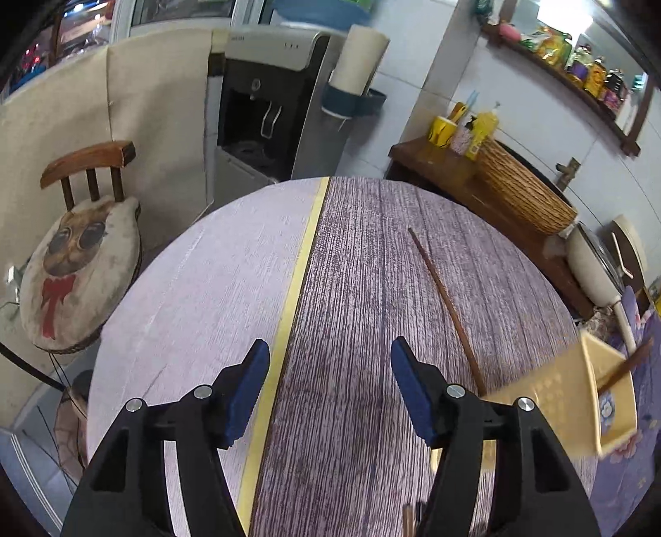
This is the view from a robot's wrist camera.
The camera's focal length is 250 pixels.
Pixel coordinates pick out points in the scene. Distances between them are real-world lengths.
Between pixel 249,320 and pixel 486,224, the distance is 485mm.
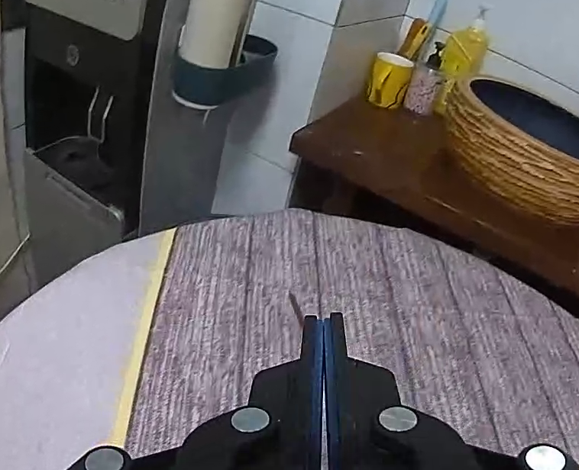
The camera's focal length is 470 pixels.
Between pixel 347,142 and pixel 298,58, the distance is 172mm.
